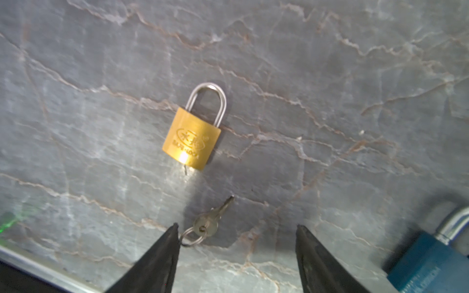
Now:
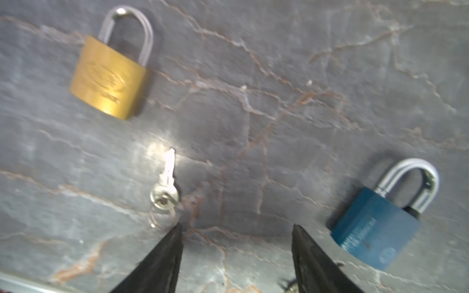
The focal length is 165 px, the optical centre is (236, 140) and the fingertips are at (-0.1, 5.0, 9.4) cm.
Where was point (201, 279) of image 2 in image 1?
out of view
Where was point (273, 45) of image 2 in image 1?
[326, 101]
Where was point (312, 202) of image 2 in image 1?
[366, 243]
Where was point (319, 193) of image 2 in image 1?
[373, 234]
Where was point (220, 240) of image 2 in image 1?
[274, 274]
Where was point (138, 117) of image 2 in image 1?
[208, 165]
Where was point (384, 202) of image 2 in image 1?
[448, 251]
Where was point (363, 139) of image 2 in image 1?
[419, 183]
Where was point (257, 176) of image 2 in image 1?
[310, 217]
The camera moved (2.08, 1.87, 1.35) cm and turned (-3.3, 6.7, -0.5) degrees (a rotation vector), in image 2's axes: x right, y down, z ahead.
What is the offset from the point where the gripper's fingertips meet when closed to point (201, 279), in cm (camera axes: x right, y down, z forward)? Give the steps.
In image 1: out of view, so can't triangulate
Depth ≈ 10.5 cm
Right of the camera ≈ -2.3 cm
Down from the camera ≈ 8.3 cm
Offset = (right, down, depth) − fingertips = (-2.3, 8.3, 10.5) − (-0.1, 5.0, 9.4) = (-2.2, 3.3, 1.1) cm
Is that point where the fingertips would close? no
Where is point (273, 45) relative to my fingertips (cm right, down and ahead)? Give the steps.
In image 1: (326, 101)
Lens distortion: small
With the camera's turn undone = (326, 101) rotated by (3.3, -6.7, 0.5) degrees = (304, 94)
Shift in y = 94 − 45 = 49 px
Pixels from centre = 94 − 140 = -46 px
Depth = (focal length × move down − pixels from centre × move ahead) / shift = (165 × 1.87 − (-46) × 1.35) / 49 = (308.55 − (-62.1)) / 49 = 370.65 / 49 = 7.6 cm
Right of the camera ≈ 1.7 cm
Down from the camera ≈ -4.1 cm
Offset = (right, down, depth) − fingertips = (1.7, -4.1, 7.6) − (-0.1, 5.0, 9.4) = (1.8, -9.1, -1.8) cm
Is that point where the fingertips would close? no
